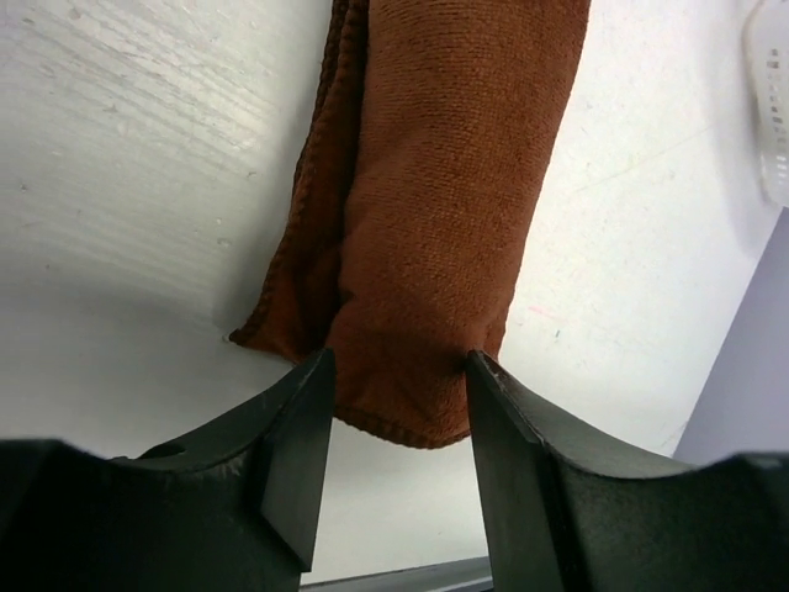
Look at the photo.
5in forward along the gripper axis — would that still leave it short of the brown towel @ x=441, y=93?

no

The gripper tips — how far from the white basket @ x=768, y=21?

14.7in

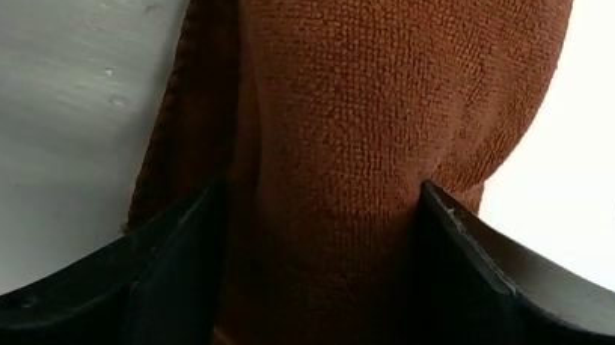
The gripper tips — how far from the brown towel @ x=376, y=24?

2.0in

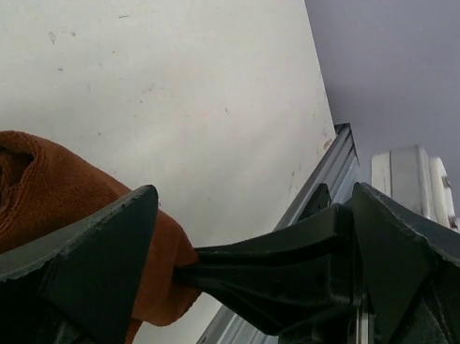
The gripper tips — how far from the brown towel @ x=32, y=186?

3.8in

